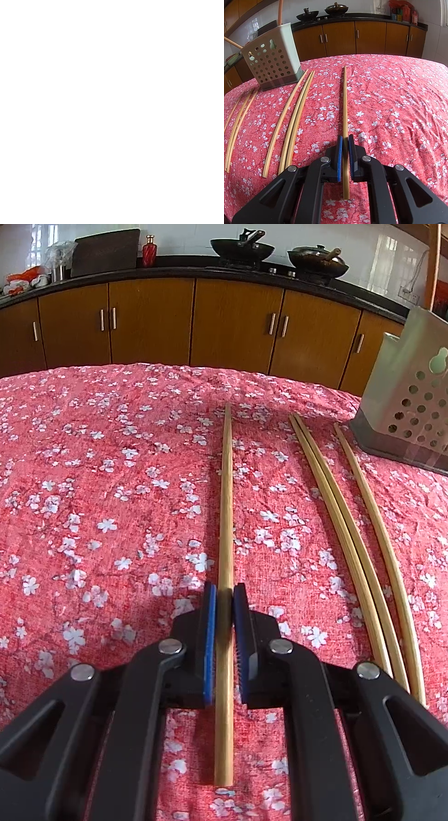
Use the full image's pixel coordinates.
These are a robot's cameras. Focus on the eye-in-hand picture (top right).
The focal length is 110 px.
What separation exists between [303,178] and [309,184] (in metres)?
0.016

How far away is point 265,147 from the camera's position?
0.457ft

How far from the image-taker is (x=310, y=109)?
178mm

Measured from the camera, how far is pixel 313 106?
182mm

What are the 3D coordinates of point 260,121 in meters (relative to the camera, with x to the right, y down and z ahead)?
(-0.156, 0.019, 0.177)

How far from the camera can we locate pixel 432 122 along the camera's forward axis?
0.122 m

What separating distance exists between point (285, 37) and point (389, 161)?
0.900 feet

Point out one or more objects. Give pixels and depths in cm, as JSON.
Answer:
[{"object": "loose chopsticks", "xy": [291, 125], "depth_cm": 15.6}]

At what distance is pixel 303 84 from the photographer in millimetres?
236

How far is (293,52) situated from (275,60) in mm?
46

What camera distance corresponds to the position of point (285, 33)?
0.507 feet

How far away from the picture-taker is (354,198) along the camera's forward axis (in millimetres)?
85

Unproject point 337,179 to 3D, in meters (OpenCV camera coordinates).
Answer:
(0.000, 0.047, 0.062)

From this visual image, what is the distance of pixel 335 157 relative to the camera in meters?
0.081

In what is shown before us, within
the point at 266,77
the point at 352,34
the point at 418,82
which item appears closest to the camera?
the point at 418,82

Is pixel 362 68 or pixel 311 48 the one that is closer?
pixel 362 68

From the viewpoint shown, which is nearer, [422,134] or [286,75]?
[422,134]

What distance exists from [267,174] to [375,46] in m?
1.556
